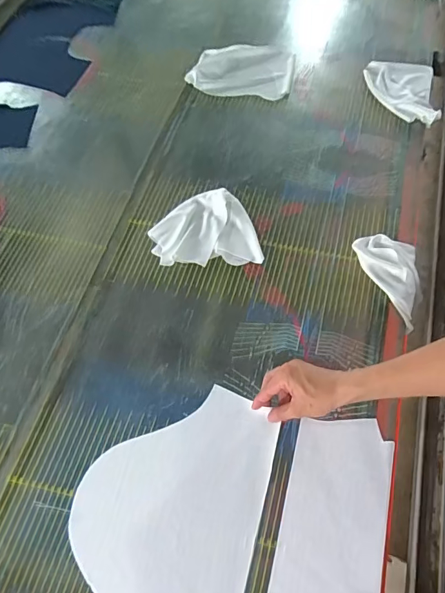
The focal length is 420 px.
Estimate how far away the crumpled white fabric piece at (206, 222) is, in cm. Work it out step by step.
Opposite edges: (147, 234), (256, 234)
Actual size ≈ 20.2 cm
Size in pixels = 256 - 147 = 109 px
Depth = focal length * actual size / size in pixels = 420 * 20.2 / 109 = 77.8 cm
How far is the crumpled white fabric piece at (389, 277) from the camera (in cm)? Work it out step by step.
Opposite edges: (352, 243), (413, 326)
Actual size ≈ 17.9 cm
Size in pixels = sqrt((413 - 352)^2 + (326 - 243)^2) = 103 px
Depth = focal length * actual size / size in pixels = 420 * 17.9 / 103 = 73.0 cm
